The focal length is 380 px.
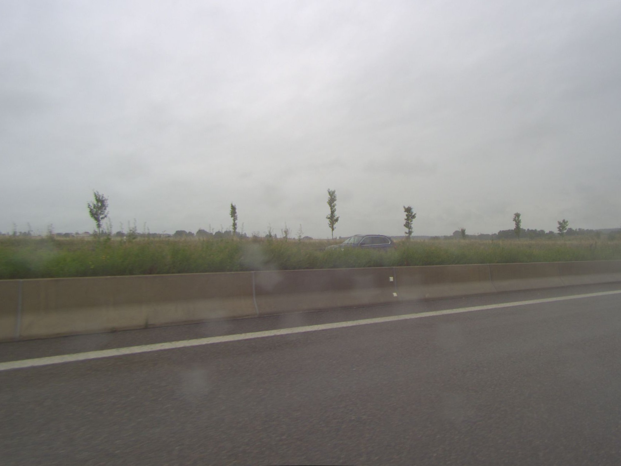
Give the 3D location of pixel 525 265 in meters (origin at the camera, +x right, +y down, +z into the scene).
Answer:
(6.58, 0.96, 11.66)

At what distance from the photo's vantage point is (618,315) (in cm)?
738

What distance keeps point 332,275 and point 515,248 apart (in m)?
7.14

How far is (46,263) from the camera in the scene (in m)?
5.88

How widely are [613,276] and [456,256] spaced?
25.1ft

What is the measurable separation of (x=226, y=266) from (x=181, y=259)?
0.82 metres

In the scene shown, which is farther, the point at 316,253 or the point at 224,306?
the point at 316,253

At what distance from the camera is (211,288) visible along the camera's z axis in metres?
6.79

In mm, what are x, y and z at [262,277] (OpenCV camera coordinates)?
(-912, 822, 7278)

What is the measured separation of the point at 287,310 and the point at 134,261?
2.81m

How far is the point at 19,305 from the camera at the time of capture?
211 inches

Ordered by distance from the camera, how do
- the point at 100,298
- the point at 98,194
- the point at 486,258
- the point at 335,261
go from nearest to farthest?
the point at 100,298
the point at 335,261
the point at 486,258
the point at 98,194

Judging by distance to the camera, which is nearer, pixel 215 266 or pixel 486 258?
pixel 215 266

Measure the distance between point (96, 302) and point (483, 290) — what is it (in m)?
9.08

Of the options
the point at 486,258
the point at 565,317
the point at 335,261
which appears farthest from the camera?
the point at 486,258

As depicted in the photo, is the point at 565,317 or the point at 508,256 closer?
the point at 565,317

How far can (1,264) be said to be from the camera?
5.71 meters

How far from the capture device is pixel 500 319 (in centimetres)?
679

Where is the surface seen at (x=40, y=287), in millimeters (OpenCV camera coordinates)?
(-3885, 748, 5521)

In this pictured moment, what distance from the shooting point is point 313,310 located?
768 centimetres

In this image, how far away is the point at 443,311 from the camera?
753 cm

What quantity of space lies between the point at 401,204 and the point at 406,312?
36.7m

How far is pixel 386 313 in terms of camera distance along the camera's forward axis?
7.22 meters
